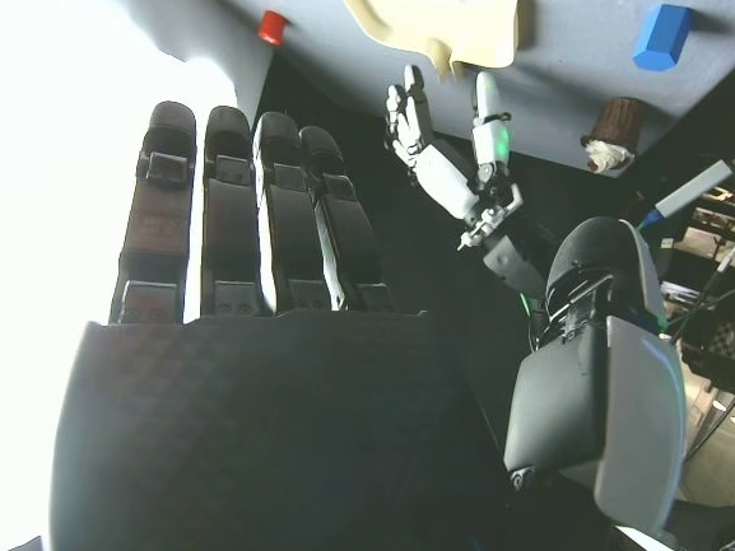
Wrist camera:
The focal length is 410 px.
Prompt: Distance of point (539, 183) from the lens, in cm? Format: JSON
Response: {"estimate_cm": 75.2}

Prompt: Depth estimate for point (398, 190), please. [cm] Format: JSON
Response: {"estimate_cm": 78.4}

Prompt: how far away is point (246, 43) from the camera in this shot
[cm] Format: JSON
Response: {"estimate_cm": 59.9}

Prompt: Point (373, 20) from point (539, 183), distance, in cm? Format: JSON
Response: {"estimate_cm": 44.9}

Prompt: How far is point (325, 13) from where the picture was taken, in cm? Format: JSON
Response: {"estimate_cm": 49.2}

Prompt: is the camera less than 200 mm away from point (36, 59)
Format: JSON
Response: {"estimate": false}

